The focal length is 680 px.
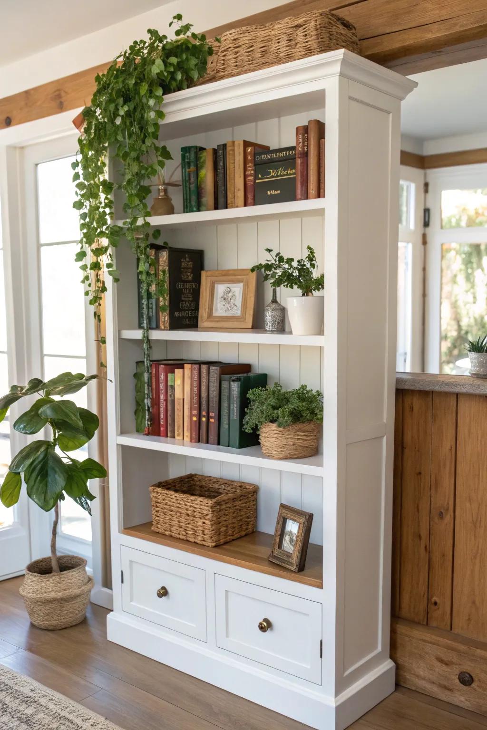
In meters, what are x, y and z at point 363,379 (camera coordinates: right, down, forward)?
(0.38, 0.05, 2.16)

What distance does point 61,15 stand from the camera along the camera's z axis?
9.30ft

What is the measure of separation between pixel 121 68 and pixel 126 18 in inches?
24.6

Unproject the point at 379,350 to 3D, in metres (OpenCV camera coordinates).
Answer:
(0.45, -0.05, 2.24)

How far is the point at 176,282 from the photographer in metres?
2.62

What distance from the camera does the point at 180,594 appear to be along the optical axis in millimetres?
2521

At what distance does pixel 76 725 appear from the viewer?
2137 millimetres

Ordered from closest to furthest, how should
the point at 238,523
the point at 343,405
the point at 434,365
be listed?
the point at 343,405
the point at 238,523
the point at 434,365

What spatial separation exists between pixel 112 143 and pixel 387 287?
1134mm

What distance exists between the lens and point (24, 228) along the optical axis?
3.48m

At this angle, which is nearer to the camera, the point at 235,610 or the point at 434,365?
the point at 235,610

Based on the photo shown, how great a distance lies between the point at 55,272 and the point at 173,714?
210 centimetres

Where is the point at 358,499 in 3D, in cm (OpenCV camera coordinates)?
(36, 43, 217)

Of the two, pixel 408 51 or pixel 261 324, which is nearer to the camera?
pixel 408 51

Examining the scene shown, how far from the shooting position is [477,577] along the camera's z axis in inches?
89.4

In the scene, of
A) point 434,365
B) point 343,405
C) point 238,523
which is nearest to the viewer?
point 343,405

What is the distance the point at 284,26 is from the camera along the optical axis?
6.79 feet

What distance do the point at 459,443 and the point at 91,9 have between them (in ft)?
7.31

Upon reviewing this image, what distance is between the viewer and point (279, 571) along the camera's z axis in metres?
2.21

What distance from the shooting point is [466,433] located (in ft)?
7.43

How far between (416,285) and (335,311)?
6.16ft

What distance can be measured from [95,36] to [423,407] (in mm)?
2157

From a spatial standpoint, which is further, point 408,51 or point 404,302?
point 404,302
